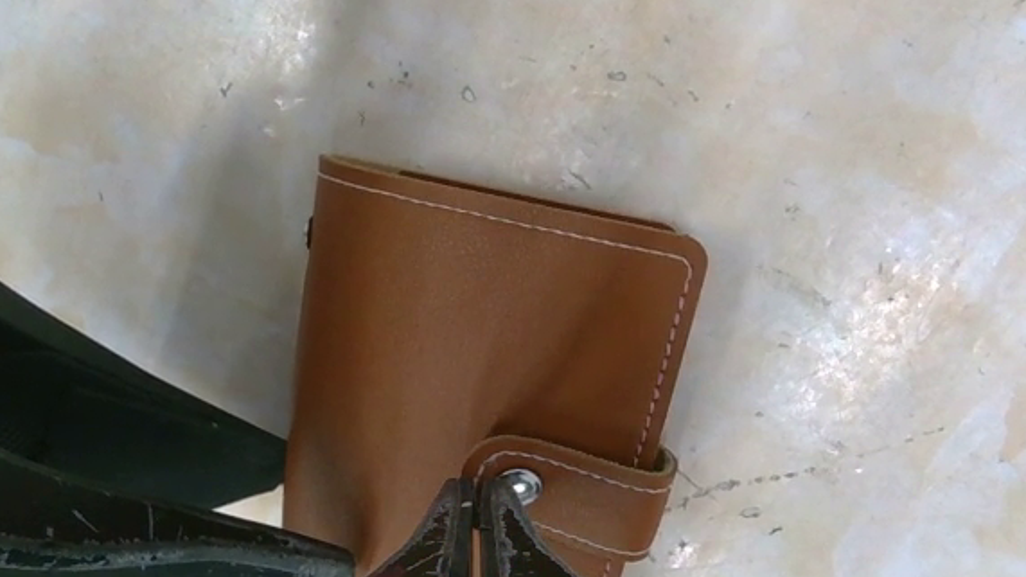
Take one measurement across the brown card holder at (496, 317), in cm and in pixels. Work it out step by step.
Actual size ≈ 7.9 cm
Edge pixels: (296, 359), (666, 414)
Size in pixels = sqrt((666 - 296)^2 + (414 - 359)^2) = 374 px
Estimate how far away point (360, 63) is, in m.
0.154
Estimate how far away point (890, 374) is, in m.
0.149
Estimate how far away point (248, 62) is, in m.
0.159
